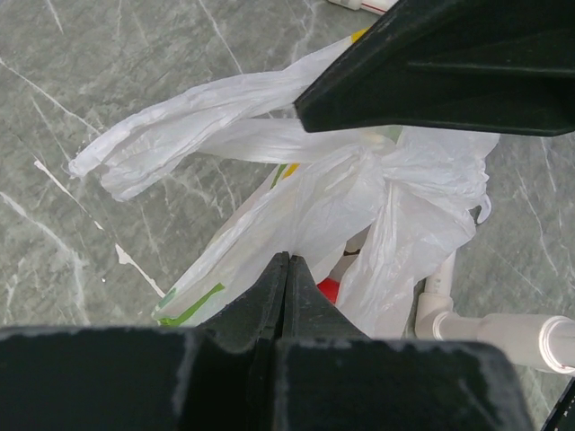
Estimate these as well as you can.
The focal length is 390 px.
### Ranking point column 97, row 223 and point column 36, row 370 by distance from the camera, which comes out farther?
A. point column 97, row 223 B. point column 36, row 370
A.

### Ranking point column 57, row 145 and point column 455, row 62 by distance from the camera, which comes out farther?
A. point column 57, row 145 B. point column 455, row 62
A.

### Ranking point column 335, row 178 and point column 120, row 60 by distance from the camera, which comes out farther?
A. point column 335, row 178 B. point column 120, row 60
B.

